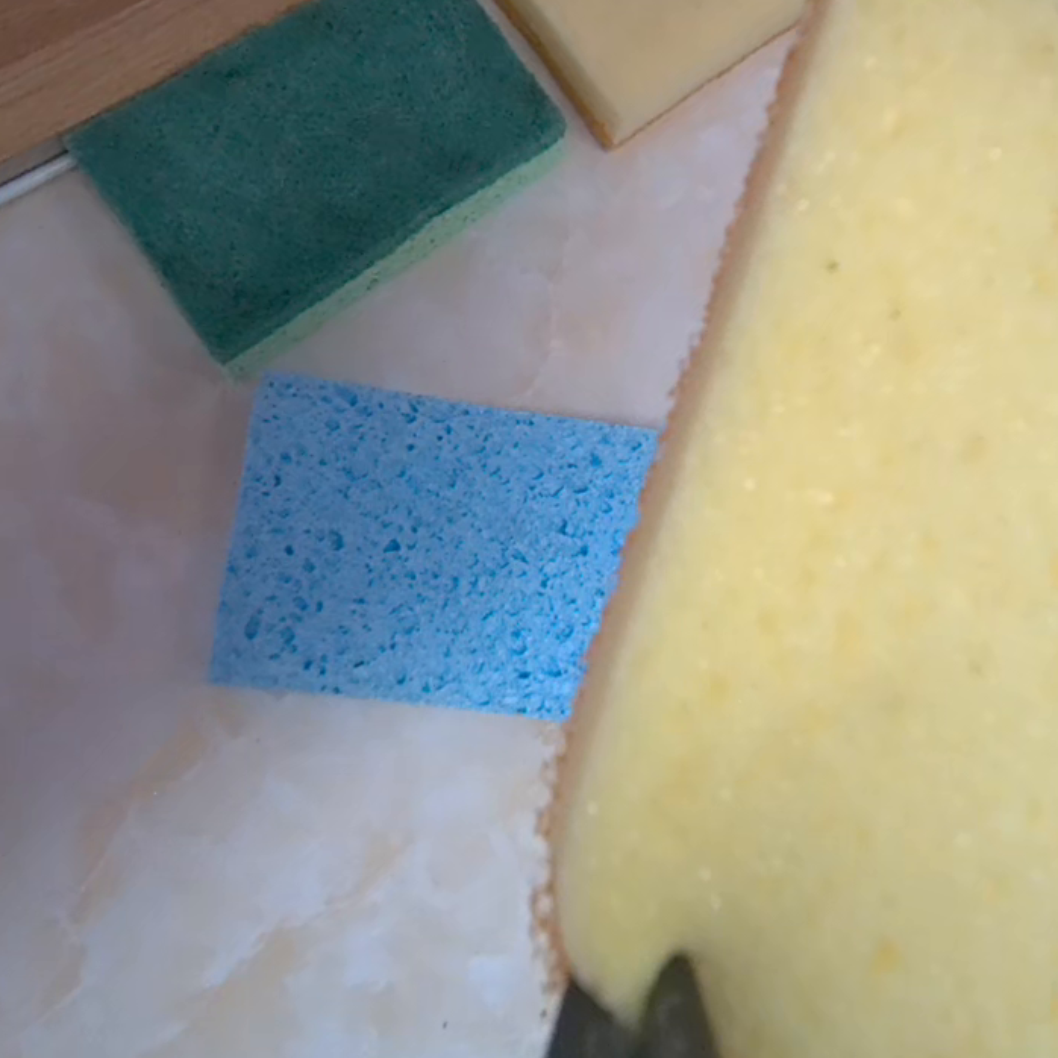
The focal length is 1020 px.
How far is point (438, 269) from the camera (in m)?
0.294
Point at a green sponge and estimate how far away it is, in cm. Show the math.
Location: (314, 153)
Edge pixels: (150, 260), (496, 27)
Size in pixels = √((496 − 150)² + (260 − 27)²) = 417 px
Real size ≈ 11.1 cm
Distance = focal length × real size / size in pixels = 1020 × 11.1 / 417 = 27.2 cm
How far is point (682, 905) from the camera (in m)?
0.083
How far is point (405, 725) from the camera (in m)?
0.265
